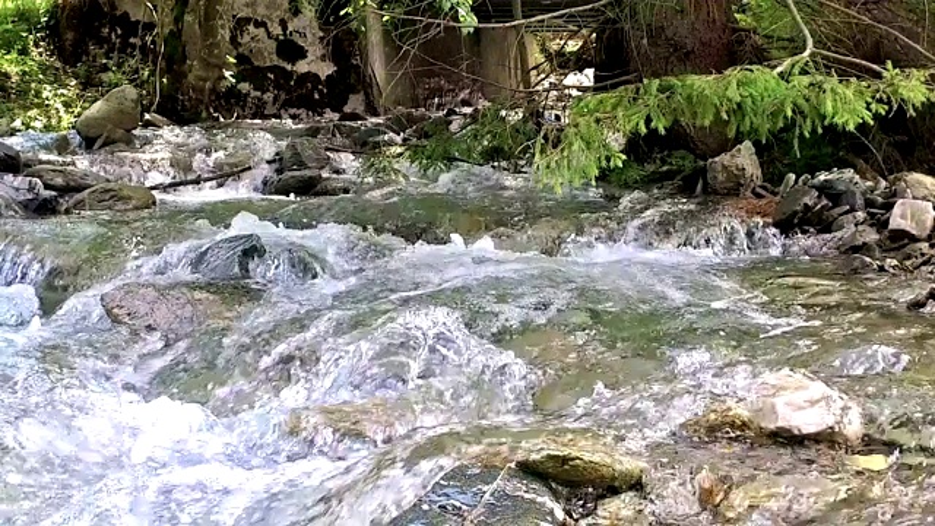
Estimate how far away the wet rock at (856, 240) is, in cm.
653.9
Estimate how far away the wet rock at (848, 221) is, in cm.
680.5
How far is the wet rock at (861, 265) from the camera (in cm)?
610.5
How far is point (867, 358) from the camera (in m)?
4.270
